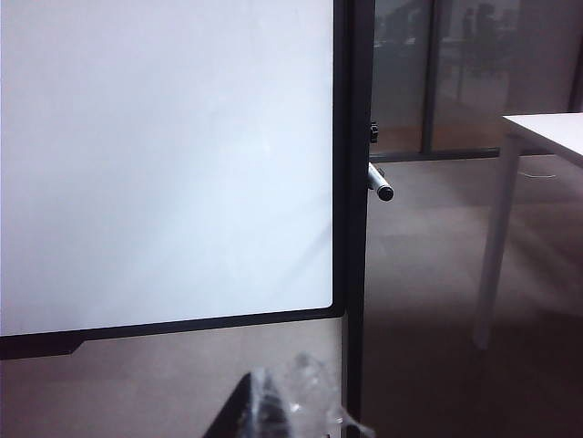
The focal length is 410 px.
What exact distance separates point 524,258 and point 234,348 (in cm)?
132.3

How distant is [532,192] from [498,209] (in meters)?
1.616

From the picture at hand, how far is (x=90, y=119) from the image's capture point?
0.416 m

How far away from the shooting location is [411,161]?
304.6 centimetres

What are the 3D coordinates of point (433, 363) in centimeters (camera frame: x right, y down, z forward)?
(43.5, 46.4, 132.6)

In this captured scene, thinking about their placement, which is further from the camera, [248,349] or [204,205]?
[248,349]

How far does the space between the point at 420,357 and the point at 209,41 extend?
1238 mm

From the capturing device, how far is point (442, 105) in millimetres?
2840

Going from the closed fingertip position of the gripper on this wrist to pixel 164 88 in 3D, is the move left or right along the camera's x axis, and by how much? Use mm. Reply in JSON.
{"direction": "left", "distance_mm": 122}

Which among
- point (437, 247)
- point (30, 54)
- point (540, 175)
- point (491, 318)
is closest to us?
point (30, 54)

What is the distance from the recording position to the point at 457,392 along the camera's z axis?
1.224 metres

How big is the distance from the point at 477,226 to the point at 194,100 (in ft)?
6.567

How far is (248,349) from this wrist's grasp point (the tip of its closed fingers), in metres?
1.436

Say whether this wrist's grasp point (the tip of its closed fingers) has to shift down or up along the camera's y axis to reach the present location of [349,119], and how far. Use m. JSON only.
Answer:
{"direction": "up", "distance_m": 0.139}

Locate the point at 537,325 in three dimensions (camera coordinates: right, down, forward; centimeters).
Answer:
(84.5, 37.6, 145.9)

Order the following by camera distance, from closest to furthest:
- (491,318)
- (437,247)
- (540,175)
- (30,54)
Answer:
1. (30,54)
2. (491,318)
3. (437,247)
4. (540,175)

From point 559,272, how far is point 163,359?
5.299ft

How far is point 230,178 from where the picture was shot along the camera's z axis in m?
0.455

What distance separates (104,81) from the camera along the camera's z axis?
40.3cm

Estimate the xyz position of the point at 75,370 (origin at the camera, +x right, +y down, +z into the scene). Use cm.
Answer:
(-75.4, 51.7, 141.6)

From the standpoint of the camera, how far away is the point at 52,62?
39.2 cm

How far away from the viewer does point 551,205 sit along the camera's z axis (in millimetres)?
2345

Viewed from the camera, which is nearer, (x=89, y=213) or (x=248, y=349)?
(x=89, y=213)

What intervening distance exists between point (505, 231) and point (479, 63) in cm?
195.8

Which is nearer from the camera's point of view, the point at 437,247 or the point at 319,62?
the point at 319,62

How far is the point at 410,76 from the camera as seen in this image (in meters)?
2.748

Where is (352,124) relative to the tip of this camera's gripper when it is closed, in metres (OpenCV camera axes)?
(0.067, -0.133, 0.333)
